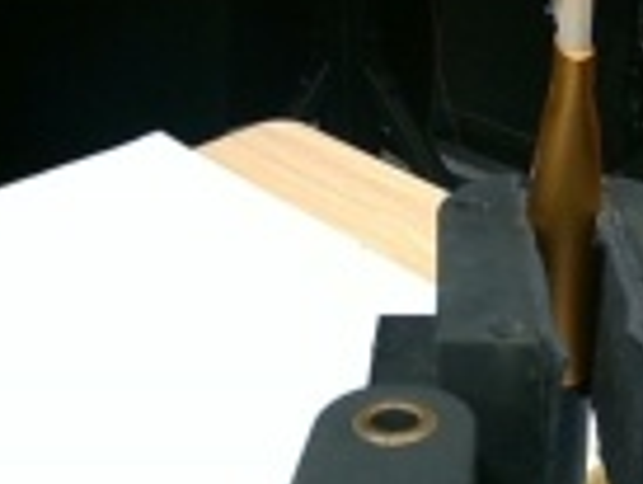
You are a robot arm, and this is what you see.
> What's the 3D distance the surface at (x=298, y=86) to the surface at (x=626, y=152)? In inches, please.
23.4 in.
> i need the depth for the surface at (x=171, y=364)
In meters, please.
0.492 m.
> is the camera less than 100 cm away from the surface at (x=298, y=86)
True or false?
False.
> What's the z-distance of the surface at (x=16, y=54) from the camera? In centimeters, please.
147.1 cm.
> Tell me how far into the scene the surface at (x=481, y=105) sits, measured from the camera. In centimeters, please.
179.6 cm.
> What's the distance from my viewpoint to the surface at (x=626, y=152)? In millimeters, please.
1777 mm.
